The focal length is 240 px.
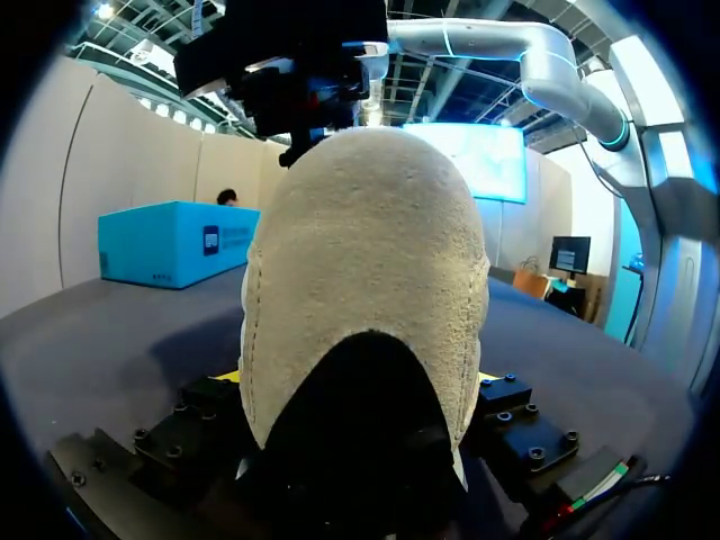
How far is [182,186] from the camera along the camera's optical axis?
5.500ft

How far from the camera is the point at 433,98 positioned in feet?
12.40

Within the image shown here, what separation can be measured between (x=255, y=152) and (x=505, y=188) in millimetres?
2531

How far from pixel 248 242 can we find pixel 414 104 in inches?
208.05

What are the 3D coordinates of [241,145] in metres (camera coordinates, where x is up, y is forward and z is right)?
(1.416, 2.098, -1.279)

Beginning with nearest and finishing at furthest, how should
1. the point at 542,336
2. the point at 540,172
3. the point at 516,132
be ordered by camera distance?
the point at 542,336 → the point at 516,132 → the point at 540,172

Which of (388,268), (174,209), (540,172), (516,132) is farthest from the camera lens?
(540,172)

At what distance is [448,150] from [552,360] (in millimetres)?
1936

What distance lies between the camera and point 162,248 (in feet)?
0.93

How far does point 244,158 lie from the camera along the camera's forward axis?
2.17m

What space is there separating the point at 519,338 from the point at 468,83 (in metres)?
4.77

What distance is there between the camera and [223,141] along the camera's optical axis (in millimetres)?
1917

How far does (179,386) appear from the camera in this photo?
11.1cm

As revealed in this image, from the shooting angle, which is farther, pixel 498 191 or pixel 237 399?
pixel 498 191

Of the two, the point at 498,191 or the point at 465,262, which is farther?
the point at 498,191

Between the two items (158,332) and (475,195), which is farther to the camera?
(475,195)

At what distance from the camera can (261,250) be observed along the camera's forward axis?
0.06 metres

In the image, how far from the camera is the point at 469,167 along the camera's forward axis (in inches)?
63.07

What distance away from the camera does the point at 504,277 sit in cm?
128.1

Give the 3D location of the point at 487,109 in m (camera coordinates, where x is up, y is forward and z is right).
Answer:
(3.234, 3.299, 2.528)

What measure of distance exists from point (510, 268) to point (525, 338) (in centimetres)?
213.1

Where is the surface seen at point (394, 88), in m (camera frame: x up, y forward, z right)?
(4.069, 3.968, 0.784)

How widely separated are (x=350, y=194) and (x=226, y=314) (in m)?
0.24
